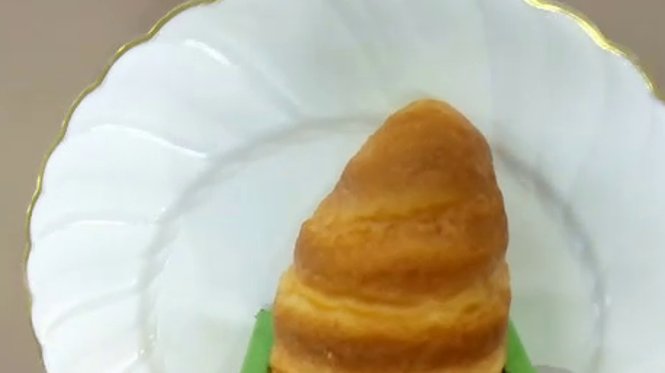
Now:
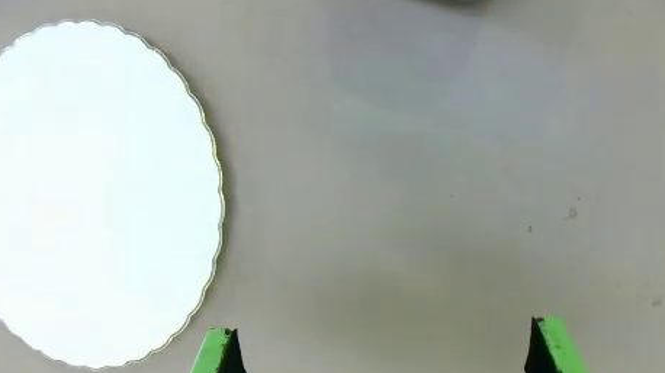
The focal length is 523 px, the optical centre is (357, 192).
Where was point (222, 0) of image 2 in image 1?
out of view
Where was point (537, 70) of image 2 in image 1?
out of view
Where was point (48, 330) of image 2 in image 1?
out of view
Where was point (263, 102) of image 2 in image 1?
out of view
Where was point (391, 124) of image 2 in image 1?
out of view
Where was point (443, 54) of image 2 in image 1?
out of view
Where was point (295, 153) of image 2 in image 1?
out of view
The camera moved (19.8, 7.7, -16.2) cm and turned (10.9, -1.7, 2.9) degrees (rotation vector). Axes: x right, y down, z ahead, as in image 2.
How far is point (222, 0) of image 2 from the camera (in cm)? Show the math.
Same point in image 1: out of view, so can't triangulate
Depth ≈ 28.9 cm
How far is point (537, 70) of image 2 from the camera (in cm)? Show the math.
Same point in image 1: out of view, so can't triangulate
Depth ≈ 27.6 cm
